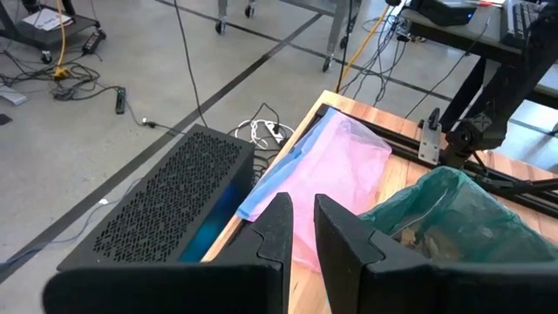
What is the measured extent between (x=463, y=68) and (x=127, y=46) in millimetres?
3440

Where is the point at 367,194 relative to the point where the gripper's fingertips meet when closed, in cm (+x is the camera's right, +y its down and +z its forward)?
(18.2, 5.9, 52.2)

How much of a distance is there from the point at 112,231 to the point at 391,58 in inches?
118.83

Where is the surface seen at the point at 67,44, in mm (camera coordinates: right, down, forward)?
(-1839, -997, 2403)

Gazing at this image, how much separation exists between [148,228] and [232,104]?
1.505 m

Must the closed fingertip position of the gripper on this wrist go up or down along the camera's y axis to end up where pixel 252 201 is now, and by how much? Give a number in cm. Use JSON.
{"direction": "down", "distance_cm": 6.5}

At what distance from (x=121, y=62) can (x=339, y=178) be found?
7.940 ft

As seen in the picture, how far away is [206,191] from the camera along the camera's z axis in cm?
84.6

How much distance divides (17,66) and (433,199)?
288.1cm

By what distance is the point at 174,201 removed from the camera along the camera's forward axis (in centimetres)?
81.1

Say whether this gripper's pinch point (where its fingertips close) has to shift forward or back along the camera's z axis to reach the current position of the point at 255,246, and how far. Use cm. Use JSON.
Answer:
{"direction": "back", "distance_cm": 4.5}

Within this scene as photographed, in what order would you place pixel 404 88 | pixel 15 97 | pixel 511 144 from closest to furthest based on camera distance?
pixel 15 97 → pixel 511 144 → pixel 404 88

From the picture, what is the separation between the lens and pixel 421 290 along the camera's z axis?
41mm

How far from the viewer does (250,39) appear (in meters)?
2.884

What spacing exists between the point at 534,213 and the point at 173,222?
36.04 inches

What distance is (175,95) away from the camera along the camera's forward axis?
2121mm

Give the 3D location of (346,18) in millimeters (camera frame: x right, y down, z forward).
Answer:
(577, -1249, 2487)

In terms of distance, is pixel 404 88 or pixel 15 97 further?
pixel 404 88

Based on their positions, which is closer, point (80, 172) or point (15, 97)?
point (80, 172)

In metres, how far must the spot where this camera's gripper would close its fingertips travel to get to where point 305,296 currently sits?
0.439

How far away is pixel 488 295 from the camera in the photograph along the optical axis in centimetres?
3.6

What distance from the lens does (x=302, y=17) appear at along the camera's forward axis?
345.0 centimetres

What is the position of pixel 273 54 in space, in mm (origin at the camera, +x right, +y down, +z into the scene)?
(-78, -1025, 2744)

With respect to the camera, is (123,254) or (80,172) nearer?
(123,254)

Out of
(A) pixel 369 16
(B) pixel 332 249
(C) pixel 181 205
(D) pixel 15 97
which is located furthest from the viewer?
(A) pixel 369 16

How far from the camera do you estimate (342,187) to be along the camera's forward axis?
607 mm

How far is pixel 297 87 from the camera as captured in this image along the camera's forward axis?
239.6 cm
